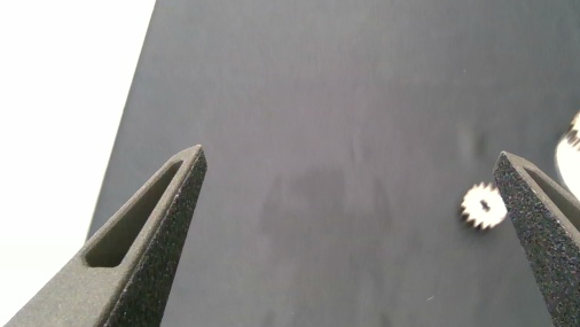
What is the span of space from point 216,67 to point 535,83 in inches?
16.15

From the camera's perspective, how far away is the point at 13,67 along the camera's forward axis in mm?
529

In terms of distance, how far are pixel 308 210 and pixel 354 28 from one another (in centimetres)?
27.3

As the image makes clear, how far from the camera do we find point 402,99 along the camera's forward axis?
451 mm

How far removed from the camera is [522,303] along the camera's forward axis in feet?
1.096

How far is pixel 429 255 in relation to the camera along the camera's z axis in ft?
1.193

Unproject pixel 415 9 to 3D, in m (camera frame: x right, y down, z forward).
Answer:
(0.179, -0.219, 0.520)

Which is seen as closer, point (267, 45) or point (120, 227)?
point (120, 227)

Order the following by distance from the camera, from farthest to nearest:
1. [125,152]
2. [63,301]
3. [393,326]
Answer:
[125,152], [393,326], [63,301]

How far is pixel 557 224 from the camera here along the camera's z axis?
0.278ft

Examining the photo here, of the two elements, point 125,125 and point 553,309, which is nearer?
point 553,309

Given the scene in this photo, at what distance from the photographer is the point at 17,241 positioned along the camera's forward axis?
1.352 ft

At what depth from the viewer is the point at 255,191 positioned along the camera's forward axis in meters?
0.414

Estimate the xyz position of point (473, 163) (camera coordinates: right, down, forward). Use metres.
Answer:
(0.208, 0.000, 0.404)

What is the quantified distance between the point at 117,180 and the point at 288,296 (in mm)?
234

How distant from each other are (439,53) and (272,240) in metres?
0.326

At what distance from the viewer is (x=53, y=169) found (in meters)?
0.449

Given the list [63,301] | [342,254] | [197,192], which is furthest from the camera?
[342,254]

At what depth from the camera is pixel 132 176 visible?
0.435m

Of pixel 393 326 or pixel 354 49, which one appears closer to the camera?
pixel 393 326

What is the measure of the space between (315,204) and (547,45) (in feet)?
1.256

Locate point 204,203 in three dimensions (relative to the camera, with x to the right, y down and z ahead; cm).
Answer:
(-9.2, 4.4, 41.3)

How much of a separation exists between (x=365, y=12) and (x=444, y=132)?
0.714 ft
